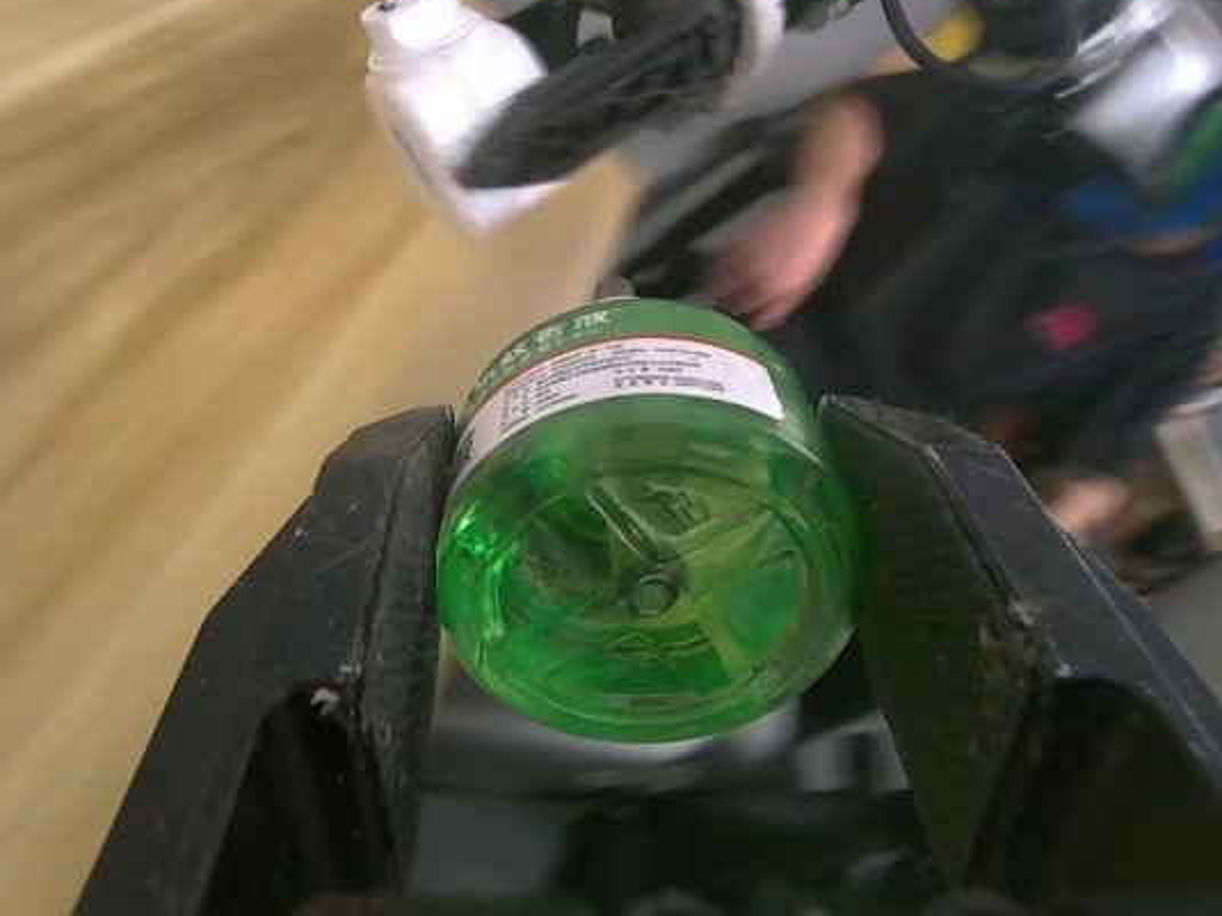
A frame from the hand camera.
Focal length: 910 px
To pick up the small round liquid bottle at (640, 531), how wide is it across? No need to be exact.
The small round liquid bottle at (640, 531): about 0.04 m.
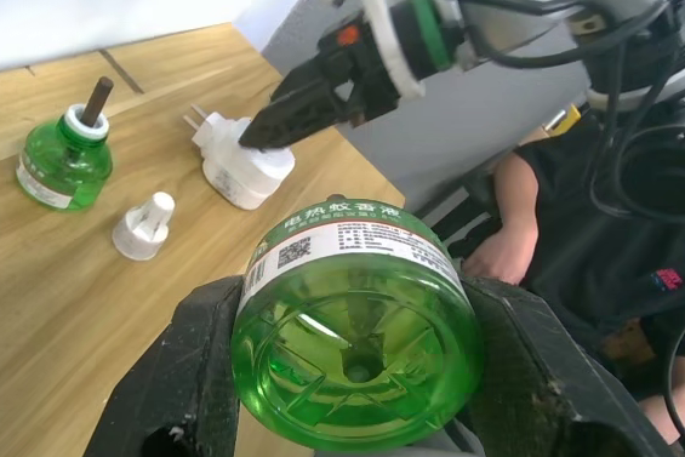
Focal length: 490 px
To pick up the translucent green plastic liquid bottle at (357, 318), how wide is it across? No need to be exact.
The translucent green plastic liquid bottle at (357, 318): about 0.04 m.
